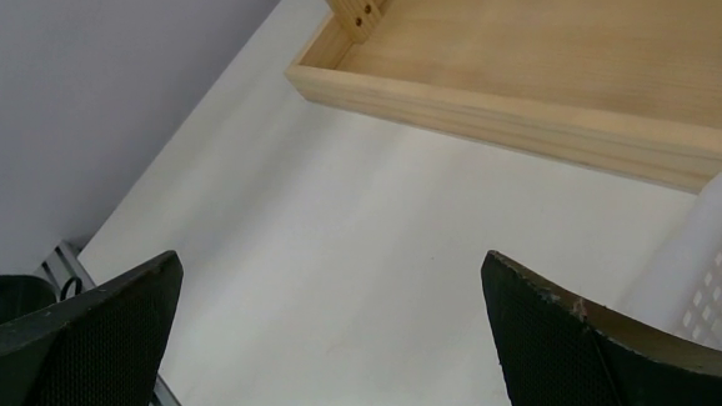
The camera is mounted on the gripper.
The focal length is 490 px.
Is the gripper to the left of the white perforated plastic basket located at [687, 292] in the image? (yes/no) yes
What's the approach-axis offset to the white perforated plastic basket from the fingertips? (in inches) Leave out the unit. 0.7
